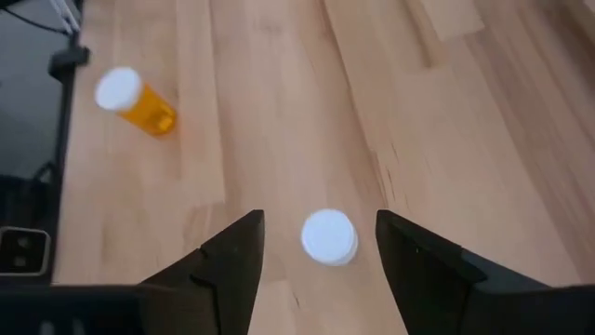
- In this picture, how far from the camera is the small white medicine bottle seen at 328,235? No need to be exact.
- Somewhere near 18 cm.
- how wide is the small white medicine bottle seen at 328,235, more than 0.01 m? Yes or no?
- yes
